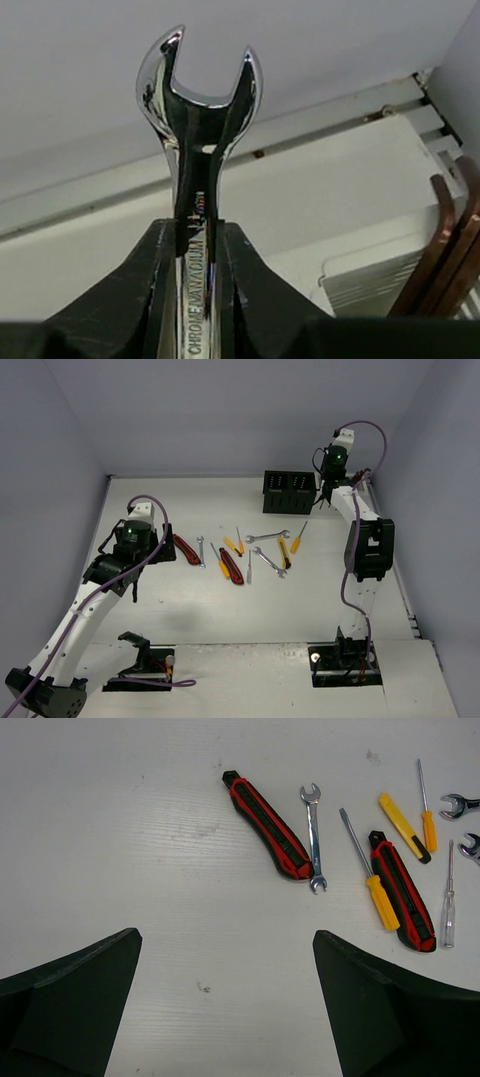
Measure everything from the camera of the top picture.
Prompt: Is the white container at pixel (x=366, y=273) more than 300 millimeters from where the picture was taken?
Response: nope

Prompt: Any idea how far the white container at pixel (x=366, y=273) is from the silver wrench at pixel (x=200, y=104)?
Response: 126 millimeters

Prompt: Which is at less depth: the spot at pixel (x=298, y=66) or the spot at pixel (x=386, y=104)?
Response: the spot at pixel (x=298, y=66)

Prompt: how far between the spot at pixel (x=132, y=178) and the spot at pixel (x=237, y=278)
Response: 294 millimeters

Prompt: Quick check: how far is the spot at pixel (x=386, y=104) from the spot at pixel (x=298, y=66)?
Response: 99 millimeters

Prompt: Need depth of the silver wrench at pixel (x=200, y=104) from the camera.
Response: 133 millimeters

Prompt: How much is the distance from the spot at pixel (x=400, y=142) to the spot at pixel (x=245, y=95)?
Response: 292 millimeters

